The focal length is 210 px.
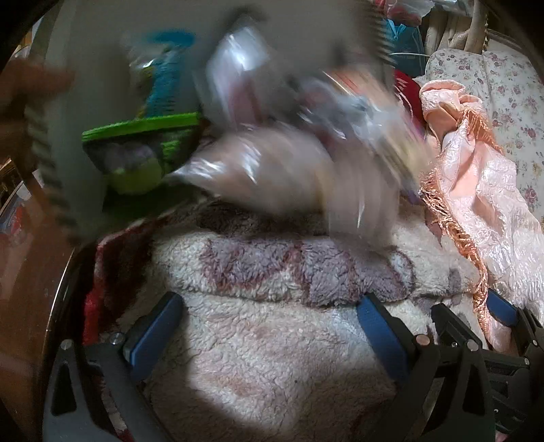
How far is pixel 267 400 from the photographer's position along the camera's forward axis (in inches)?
2.92

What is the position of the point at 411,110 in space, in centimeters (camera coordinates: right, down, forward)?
(28.3, -24.7, 28.8)

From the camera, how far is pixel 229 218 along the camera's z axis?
0.440 feet

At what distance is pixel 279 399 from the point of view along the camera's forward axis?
7.5 centimetres

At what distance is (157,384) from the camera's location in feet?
0.244

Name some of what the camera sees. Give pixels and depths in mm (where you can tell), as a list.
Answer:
- green packet [135,149]
- blue packet [167,78]
- tilted grey bin [85,101]
- fluffy blanket [265,340]: 93 mm

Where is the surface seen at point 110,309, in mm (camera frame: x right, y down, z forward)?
(-101, 48, 99)

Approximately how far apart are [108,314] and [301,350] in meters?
0.118

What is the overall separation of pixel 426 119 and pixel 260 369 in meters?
0.461

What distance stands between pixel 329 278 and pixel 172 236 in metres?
0.092

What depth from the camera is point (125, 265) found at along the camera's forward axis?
4.33 inches

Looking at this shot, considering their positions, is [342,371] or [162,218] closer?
[342,371]

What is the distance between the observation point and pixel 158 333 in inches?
2.97

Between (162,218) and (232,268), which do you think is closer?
(232,268)

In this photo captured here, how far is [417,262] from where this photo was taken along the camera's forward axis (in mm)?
106

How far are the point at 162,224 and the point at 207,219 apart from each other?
0.108ft

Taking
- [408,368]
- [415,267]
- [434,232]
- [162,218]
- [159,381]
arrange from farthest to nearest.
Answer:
[434,232], [162,218], [415,267], [159,381], [408,368]

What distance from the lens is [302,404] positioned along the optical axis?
73 mm
